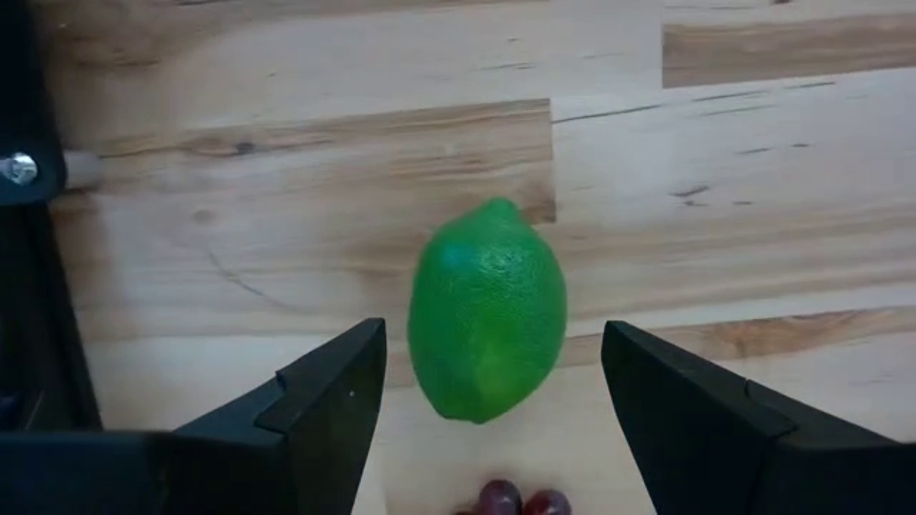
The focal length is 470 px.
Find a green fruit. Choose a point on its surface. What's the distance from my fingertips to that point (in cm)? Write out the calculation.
Where the fingertips would meet: pixel (504, 342), depth ≈ 11.0 cm
Green fruit: pixel (488, 302), depth ≈ 12.7 cm
Forward = object depth − fingertip depth = 12.7 − 11.0 = 1.7 cm
Right of the fingertips ≈ -0.3 cm
Down from the fingertips ≈ -0.8 cm
Distance = √(forward² + right² + down²) = √(1.7² + (-0.3)² + (-0.8)²) = 1.9 cm
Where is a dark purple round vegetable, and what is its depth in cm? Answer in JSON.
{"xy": [494, 494], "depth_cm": 18.0}
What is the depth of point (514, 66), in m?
0.158
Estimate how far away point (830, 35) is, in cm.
15.8
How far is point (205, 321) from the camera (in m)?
0.175
